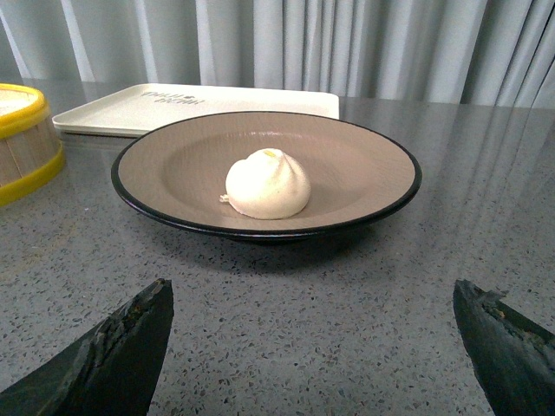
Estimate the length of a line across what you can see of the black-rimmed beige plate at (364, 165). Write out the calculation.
True size ≈ 20.2 cm
Edges: (112, 177), (421, 177)
Size in pixels = 421 - 112 = 309 px
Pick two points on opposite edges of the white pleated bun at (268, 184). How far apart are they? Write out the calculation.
True size ≈ 5.6 cm
Edges: (225, 184), (310, 184)
Size in pixels = 310 - 225 = 85 px
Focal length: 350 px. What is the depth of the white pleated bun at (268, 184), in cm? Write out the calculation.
Depth = focal length × true size / size in pixels = 350 × 5.6 / 85 = 23.1 cm
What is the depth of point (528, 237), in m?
0.259
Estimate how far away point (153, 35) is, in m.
0.665
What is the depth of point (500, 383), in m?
0.081
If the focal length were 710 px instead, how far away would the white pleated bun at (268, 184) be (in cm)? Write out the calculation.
Depth = focal length × true size / size in pixels = 710 × 5.6 / 85 = 46.8 cm
